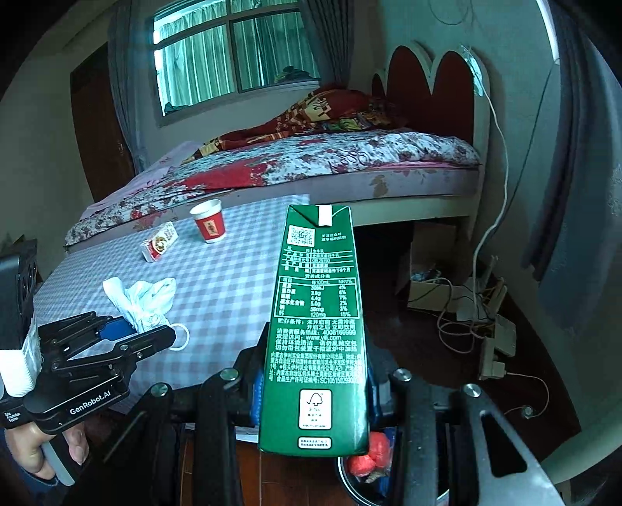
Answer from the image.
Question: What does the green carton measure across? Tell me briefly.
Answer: Around 3.7 cm across.

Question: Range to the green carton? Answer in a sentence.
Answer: The depth is 9.0 cm.

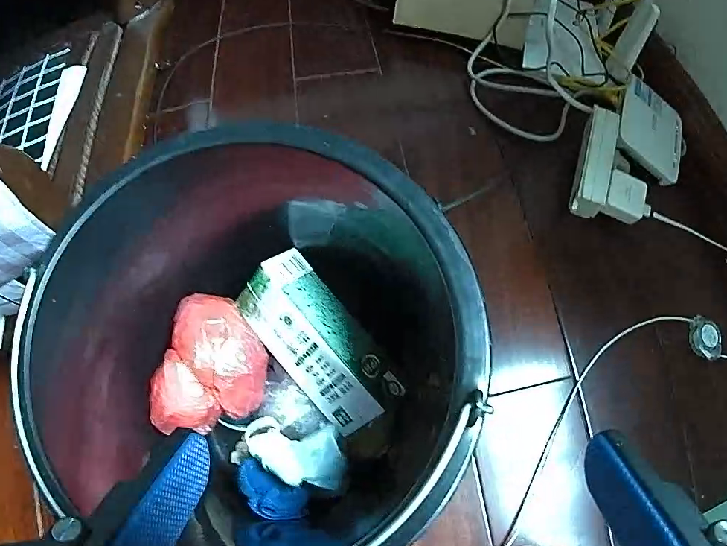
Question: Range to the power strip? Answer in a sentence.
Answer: The depth is 46.4 cm.

